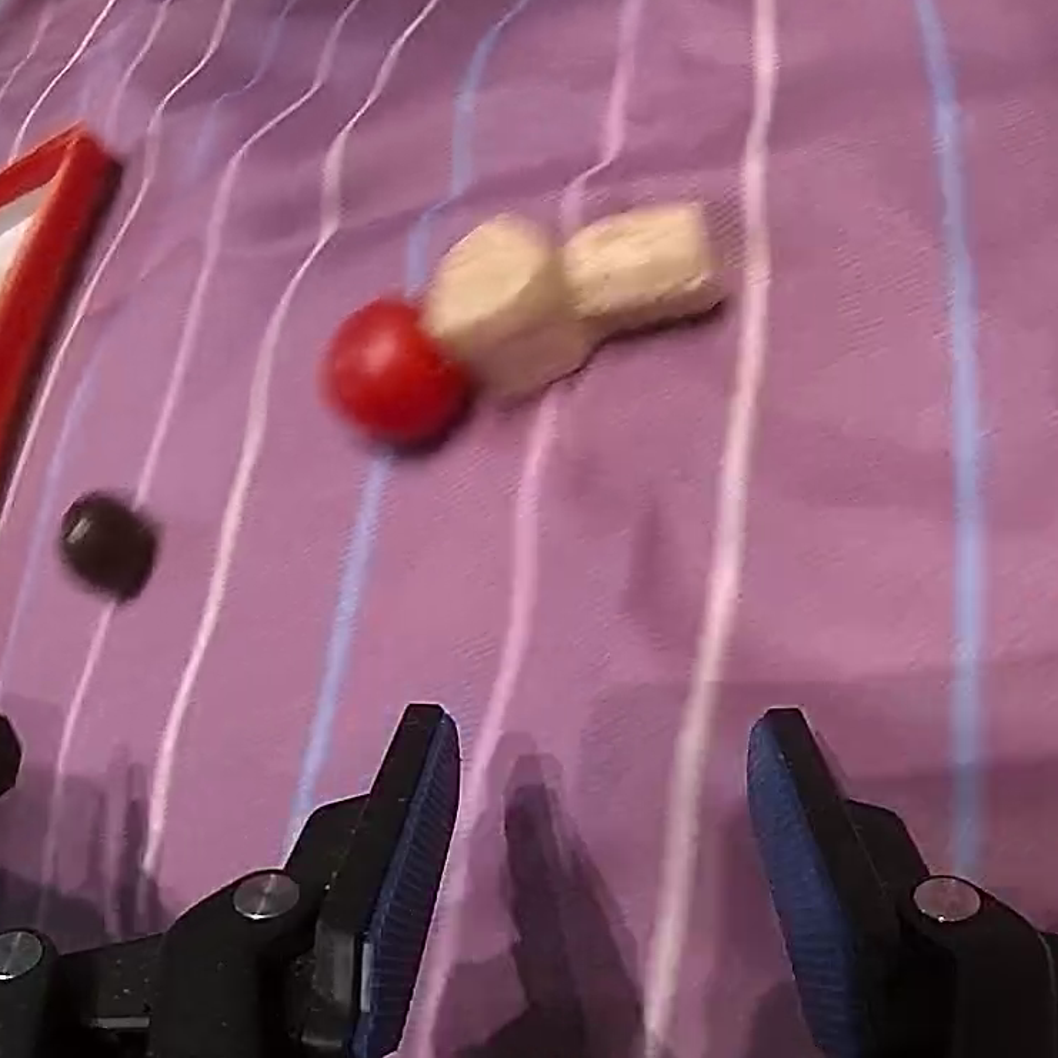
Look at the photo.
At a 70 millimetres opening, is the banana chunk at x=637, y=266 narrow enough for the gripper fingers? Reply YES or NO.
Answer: YES.
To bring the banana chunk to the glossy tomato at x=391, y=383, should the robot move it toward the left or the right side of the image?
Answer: left
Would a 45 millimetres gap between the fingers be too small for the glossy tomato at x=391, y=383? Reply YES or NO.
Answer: NO.
